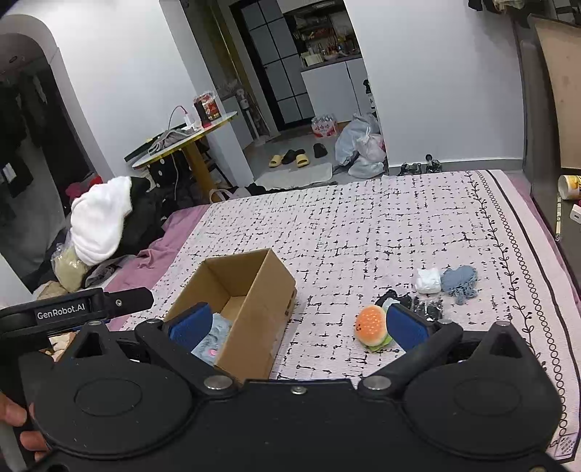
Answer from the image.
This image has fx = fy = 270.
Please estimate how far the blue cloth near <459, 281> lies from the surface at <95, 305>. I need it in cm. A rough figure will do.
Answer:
About 42 centimetres.
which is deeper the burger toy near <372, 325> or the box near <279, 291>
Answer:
Looks like the box.
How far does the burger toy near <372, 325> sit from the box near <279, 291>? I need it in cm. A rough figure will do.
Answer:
They're about 14 centimetres apart.
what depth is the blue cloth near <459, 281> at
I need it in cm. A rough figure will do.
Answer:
35 centimetres.
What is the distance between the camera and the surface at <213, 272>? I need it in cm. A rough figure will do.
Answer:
Estimated at 47 centimetres.
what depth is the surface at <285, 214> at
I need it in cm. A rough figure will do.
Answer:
72 centimetres or so.
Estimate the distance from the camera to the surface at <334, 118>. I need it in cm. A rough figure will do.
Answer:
Approximately 258 centimetres.
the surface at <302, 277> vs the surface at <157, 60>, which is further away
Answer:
The surface at <157, 60> is the more distant one.
